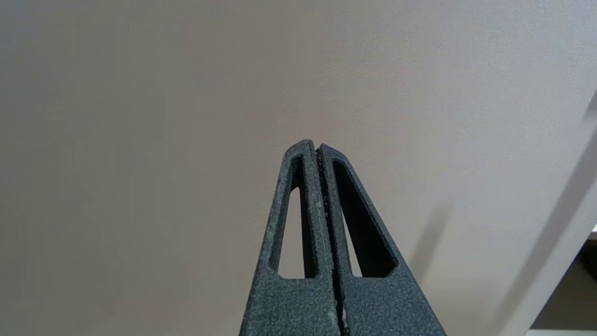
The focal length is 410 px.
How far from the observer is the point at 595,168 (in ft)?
1.618

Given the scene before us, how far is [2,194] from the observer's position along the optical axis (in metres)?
0.457

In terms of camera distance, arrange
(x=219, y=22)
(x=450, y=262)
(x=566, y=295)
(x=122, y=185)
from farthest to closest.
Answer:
(x=566, y=295) > (x=450, y=262) > (x=122, y=185) > (x=219, y=22)

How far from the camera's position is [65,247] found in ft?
1.666

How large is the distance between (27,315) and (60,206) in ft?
0.755

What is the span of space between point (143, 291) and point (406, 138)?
406 mm

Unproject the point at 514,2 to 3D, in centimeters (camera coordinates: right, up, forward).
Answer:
(19.5, 15.0, 38.1)

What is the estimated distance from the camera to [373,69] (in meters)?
0.407

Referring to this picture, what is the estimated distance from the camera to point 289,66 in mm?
399

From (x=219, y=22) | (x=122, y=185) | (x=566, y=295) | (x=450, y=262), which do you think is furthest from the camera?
(x=566, y=295)

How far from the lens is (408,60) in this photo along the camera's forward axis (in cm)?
40.4

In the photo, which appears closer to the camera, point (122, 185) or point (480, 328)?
point (122, 185)

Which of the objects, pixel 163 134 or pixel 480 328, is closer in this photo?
pixel 163 134

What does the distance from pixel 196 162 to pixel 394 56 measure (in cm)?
23.4

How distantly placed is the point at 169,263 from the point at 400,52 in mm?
382

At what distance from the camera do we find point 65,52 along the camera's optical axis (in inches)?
14.76

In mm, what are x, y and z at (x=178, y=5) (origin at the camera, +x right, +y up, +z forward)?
(-107, 145, 360)

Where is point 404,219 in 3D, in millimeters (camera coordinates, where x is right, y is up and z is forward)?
(131, -64, 516)

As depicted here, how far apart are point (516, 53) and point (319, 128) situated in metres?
0.203

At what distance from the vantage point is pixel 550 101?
0.440m

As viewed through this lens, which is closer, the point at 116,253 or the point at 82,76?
the point at 82,76

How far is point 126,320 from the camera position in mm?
596

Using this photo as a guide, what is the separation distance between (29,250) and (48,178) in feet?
0.414
